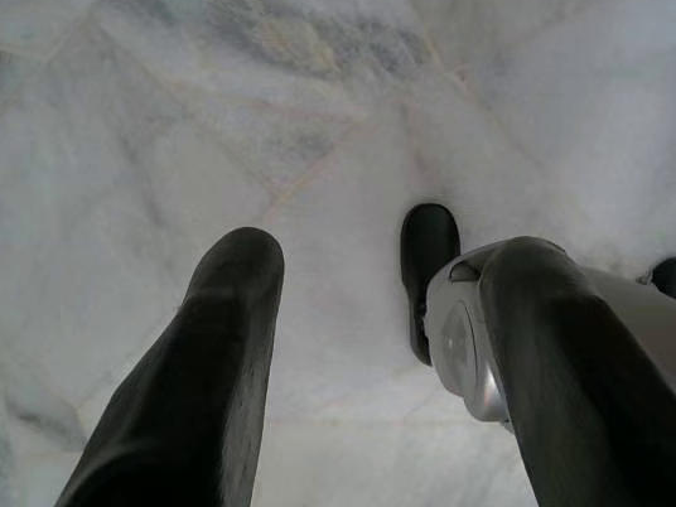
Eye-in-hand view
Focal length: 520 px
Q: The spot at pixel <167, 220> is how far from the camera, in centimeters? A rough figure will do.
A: Depth: 64 centimeters.
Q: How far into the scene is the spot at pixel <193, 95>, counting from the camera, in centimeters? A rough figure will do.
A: The depth is 62 centimeters.
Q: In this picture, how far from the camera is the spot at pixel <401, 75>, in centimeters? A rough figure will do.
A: Close to 60 centimeters.
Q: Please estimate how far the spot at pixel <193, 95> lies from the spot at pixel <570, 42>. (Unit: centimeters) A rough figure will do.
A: It comes to 45 centimeters.
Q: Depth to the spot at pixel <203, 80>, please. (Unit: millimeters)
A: It's about 613 millimeters away.
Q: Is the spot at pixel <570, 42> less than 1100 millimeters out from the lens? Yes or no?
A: yes
